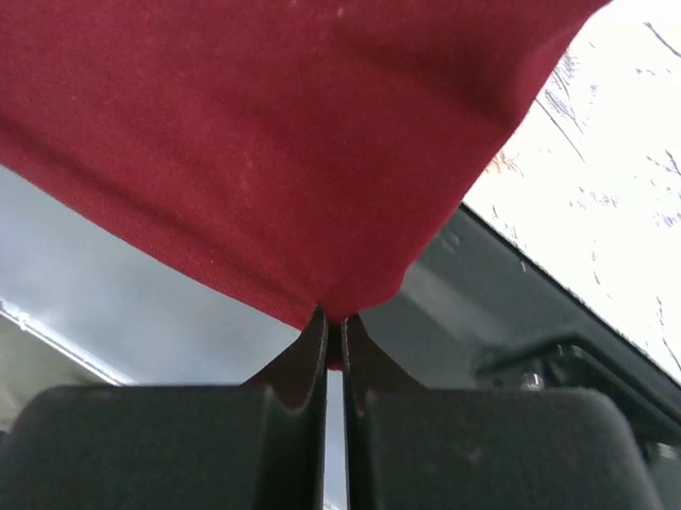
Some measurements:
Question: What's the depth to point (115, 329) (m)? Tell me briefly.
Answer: Along the camera's viewing axis, point (115, 329) is 0.423m out.

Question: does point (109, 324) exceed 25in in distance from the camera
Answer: no

